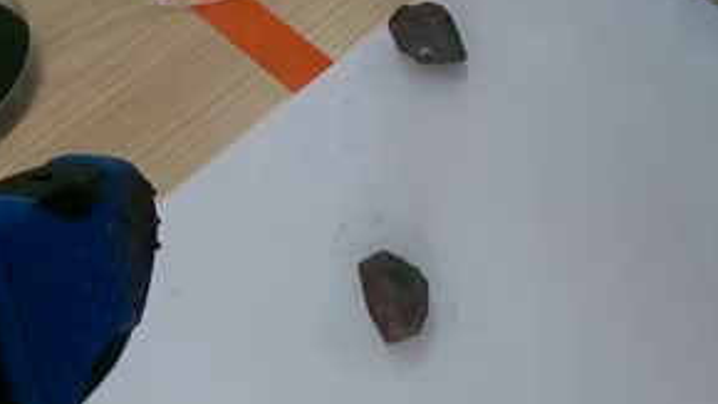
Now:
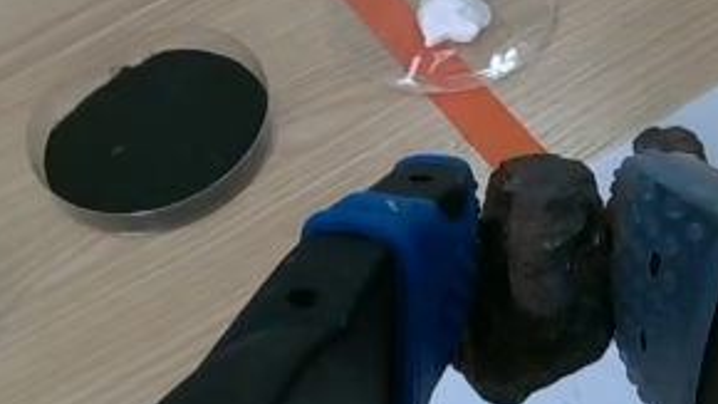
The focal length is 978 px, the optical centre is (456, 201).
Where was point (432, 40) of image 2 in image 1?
out of view
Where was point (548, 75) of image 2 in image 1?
out of view
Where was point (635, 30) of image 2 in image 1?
out of view
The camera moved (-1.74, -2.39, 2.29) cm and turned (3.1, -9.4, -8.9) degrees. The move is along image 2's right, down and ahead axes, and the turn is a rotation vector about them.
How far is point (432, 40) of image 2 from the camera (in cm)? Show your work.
Same point in image 1: out of view, so can't triangulate
Depth: about 36.9 cm
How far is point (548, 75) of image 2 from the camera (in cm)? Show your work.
Same point in image 1: out of view, so can't triangulate
Depth: about 36.5 cm
